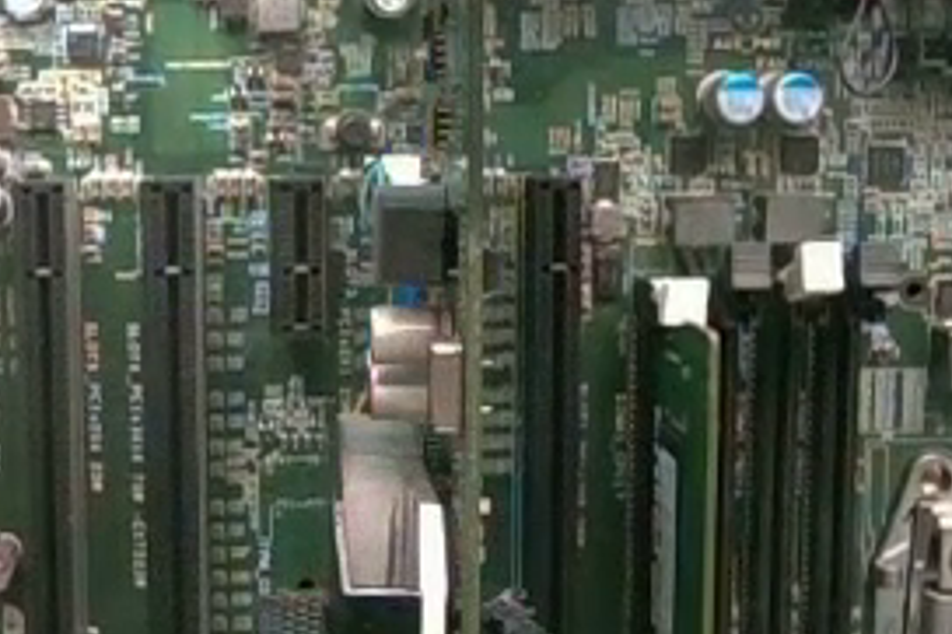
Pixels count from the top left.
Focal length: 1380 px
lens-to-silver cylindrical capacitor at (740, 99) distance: 22.0 centimetres
